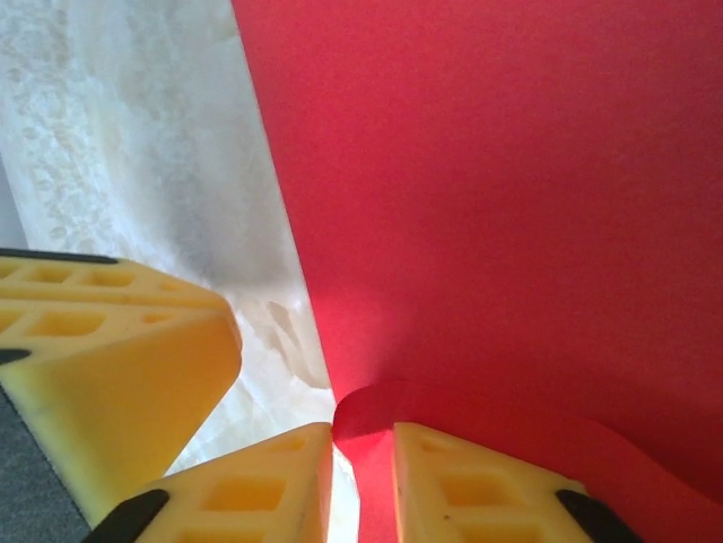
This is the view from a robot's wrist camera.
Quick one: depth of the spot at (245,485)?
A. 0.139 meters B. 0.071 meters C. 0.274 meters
B.
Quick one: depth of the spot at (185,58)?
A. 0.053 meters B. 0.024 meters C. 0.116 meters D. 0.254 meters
C.
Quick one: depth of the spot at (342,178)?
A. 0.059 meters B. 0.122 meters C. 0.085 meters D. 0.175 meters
C.
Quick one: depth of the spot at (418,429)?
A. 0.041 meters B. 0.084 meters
B.
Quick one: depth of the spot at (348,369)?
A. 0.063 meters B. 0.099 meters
B.
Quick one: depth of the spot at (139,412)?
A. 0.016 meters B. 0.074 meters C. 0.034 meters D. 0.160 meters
B.
